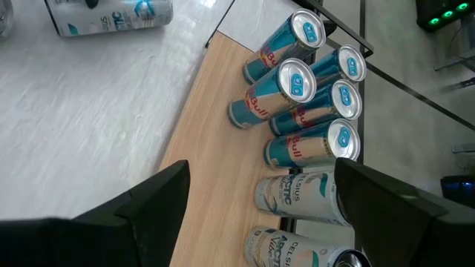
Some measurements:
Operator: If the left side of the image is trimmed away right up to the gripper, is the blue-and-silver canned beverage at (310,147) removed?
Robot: no
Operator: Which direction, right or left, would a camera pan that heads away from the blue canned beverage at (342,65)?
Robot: left
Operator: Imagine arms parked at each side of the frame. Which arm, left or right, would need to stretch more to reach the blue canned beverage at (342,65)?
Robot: left
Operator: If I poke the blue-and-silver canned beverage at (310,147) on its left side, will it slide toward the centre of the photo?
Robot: no
